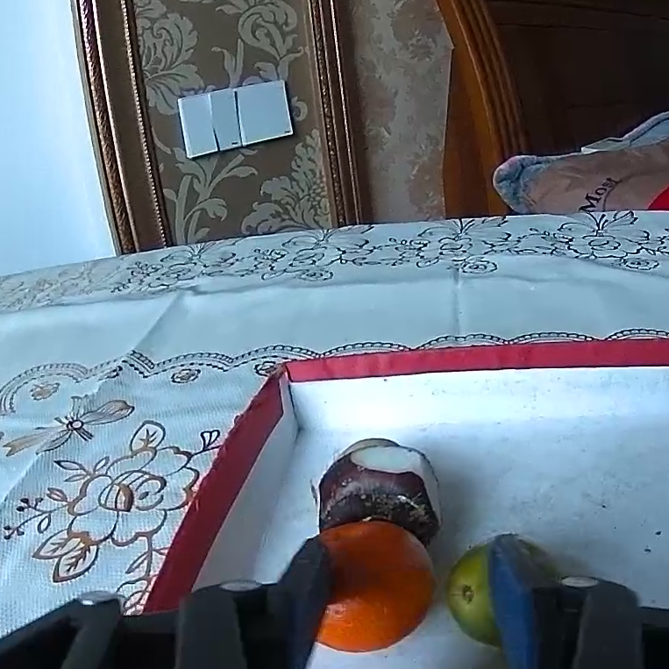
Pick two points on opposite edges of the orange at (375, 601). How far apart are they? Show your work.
True span ≈ 3.7 cm
Endpoints: (375, 650), (376, 520)
Apparent span = √((376 − 375)² + (650 − 520)²) = 130 px
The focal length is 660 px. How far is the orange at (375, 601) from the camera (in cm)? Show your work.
Distance from the camera = focal length × true span / apparent span = 660 × 3.7 / 130 = 18.8 cm
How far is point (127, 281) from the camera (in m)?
0.535
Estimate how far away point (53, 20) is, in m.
0.676
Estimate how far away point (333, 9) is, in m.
0.914
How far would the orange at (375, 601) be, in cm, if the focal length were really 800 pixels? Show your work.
Distance from the camera = focal length × true span / apparent span = 800 × 3.7 / 130 = 22.8 cm
